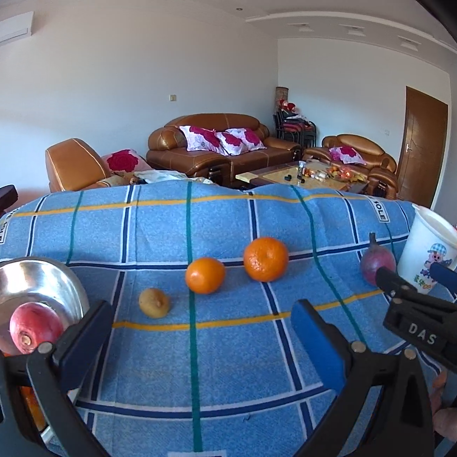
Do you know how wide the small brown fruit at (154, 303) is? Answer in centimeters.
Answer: 2.8 cm
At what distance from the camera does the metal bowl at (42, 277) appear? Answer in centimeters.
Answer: 19.2 cm
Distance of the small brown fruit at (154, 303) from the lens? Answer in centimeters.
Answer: 17.8 cm
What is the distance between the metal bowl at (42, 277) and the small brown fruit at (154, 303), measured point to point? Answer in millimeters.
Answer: 139 mm
